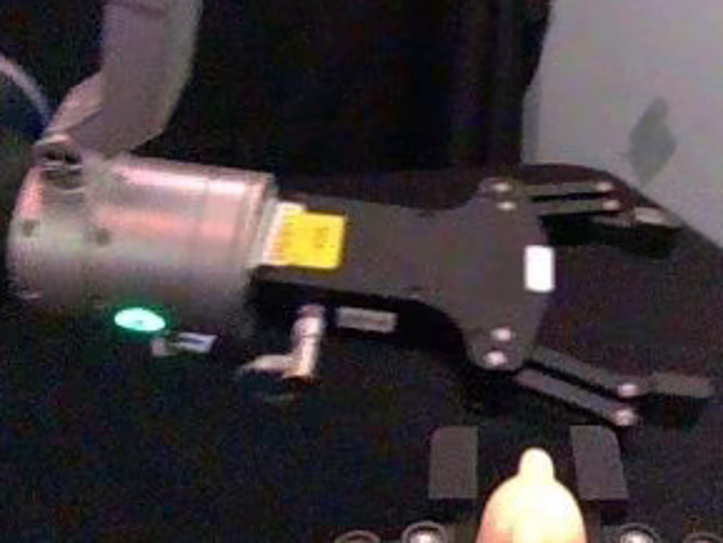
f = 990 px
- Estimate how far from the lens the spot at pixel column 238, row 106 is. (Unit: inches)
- The depth is 38.1 in.
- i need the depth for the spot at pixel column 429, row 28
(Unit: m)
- Approximately 0.979 m.
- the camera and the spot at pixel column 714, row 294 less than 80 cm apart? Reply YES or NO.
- YES.
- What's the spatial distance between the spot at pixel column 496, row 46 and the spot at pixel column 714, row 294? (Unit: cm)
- That's roughly 41.0 cm.
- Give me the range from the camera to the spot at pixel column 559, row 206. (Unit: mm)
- It's 359 mm away.
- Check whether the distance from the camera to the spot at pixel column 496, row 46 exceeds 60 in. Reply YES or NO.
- NO.
